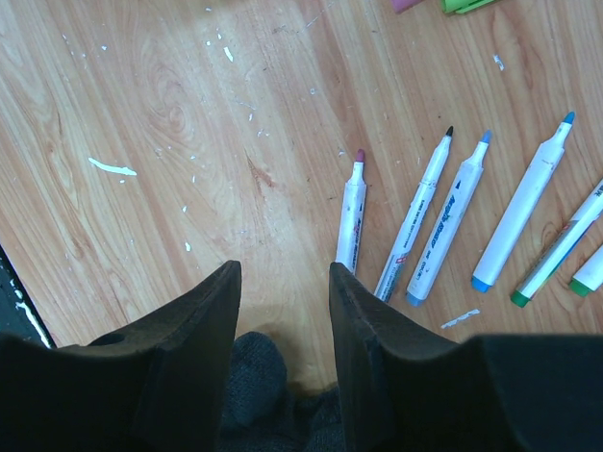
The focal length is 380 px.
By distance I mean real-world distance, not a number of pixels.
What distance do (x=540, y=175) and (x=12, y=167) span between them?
0.34 metres

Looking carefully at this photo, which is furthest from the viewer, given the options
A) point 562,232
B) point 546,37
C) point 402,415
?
point 562,232

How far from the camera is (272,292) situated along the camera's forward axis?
0.26 metres

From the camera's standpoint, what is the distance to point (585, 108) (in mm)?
203

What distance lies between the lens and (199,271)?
0.26 metres

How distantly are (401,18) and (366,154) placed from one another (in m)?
0.08

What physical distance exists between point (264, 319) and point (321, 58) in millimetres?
173

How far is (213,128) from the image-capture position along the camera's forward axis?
0.757 ft

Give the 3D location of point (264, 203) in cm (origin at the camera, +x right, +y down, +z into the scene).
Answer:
(-2.3, -1.5, 23.9)

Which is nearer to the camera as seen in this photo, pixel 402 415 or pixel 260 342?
pixel 402 415

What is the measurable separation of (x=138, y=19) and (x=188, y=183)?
10.1 centimetres

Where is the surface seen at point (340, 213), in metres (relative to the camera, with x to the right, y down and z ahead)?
(0.025, -0.008, 0.235)

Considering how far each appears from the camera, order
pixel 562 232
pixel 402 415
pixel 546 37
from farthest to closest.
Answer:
pixel 562 232 → pixel 546 37 → pixel 402 415

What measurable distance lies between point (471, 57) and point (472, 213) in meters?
0.09

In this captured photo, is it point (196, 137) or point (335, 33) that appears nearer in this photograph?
point (335, 33)

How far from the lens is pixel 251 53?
21.7 cm

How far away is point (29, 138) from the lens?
0.809 feet

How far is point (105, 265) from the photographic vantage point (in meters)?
0.27

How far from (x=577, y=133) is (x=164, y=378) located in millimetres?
241

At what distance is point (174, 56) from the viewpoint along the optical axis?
222mm

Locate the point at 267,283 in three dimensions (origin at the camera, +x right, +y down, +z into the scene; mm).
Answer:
(-23, 39, 254)

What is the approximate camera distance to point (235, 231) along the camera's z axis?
0.25m

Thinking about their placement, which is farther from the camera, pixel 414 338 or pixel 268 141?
pixel 268 141
